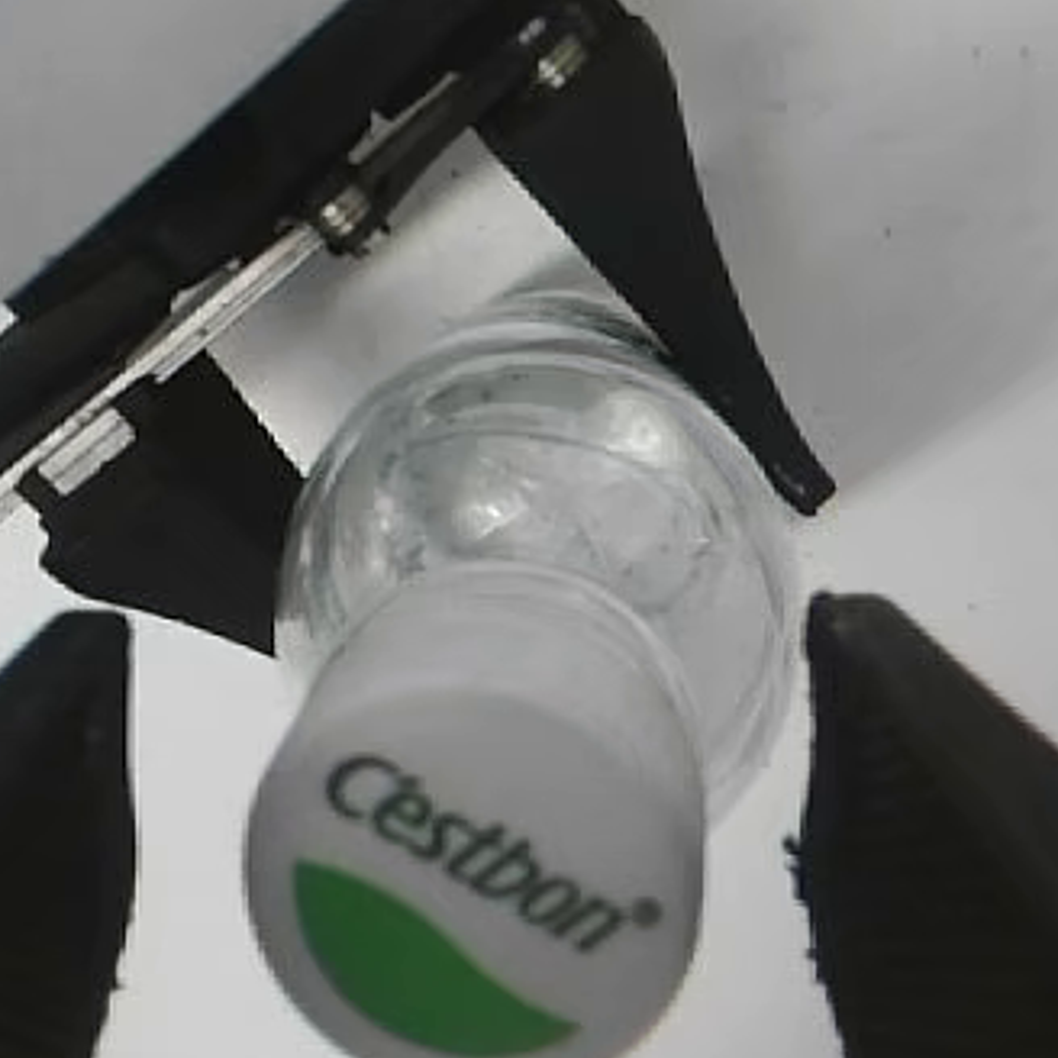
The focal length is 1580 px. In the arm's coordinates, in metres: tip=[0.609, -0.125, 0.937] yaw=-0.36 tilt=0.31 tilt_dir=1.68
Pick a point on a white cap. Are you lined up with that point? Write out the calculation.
White cap: at (482, 811)
Where the gripper would land: (469, 729)
Offset right in the picture ~ 0.002 m
Offset up in the picture ~ 0.000 m
Picture right, in the arm's axes = (cos(yaw), sin(yaw)) = (cos(-0.36), sin(-0.36)) = (0.936, -0.352)
Picture up, in the arm's axes = (-sin(yaw), cos(yaw)) = (0.352, 0.936)
Move = offset right * picture right + offset up * picture up = 0.002 * (0.936, -0.352) + 0.000 * (0.352, 0.936) = (0.002, -0.001) m
Goal = tip + move = (0.609, -0.125) + (0.002, -0.001) = (0.611, -0.126) m
Distance to move = sqrt(0.002**2 + (-0.001)**2) = 0.002 m
Lined up (within 0.02 m)? 0.002 < 0.02, so yes
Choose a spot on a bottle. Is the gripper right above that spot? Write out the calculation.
Bottle: at (537, 620)
Where the gripper would land: (469, 729)
Offset right in the picture ~ 0.005 m
Offset up in the picture ~ 0.010 m
Picture right, in the arm's axes = (cos(yaw), sin(yaw)) = (cos(-0.36), sin(-0.36)) = (0.936, -0.352)
Picture up, in the arm's axes = (-sin(yaw), cos(yaw)) = (0.352, 0.936)
Move = offset right * picture right + offset up * picture up = 0.005 * (0.936, -0.352) + 0.010 * (0.352, 0.936) = (0.008, 0.008) m
Goal = tip + move = (0.609, -0.125) + (0.008, 0.008) = (0.617, -0.117) m
Distance to move = sqrt(0.008**2 + 0.008**2) = 0.011 m
Lined up (within 0.02 m)? 0.011 < 0.02, so yes
